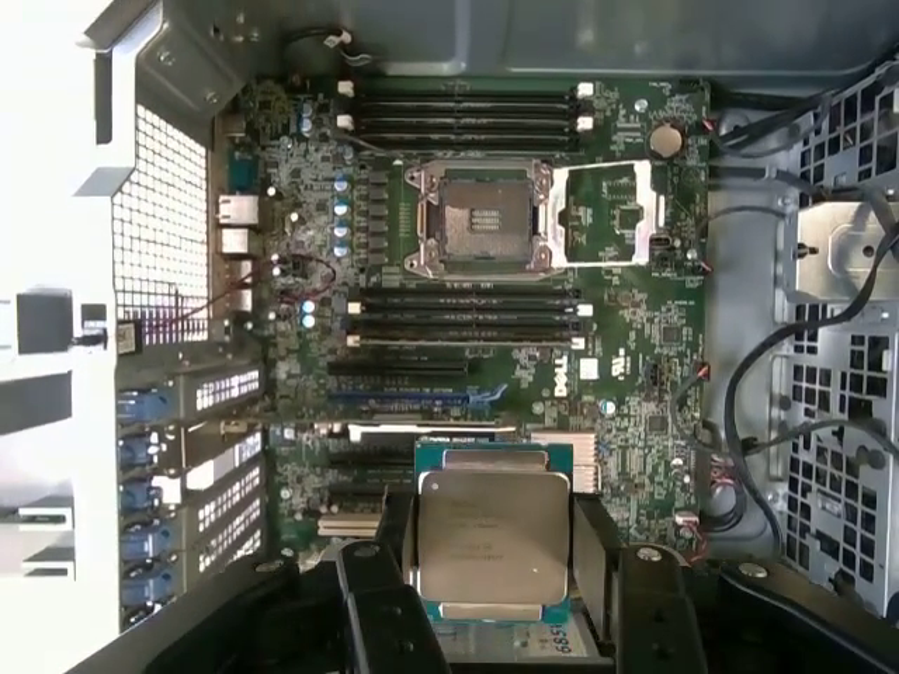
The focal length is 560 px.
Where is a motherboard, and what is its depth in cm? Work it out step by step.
Position in the image: (485, 245)
Edge pixels: (257, 322), (702, 307)
Apparent span = √((702 - 257)² + (322 - 307)²) = 445 px
Actual span ≈ 28.9 cm
Distance = focal length · actual span / apparent span = 560 · 28.9 / 445 = 36.4 cm
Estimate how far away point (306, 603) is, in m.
0.099
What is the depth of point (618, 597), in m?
0.097
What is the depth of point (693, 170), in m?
0.356
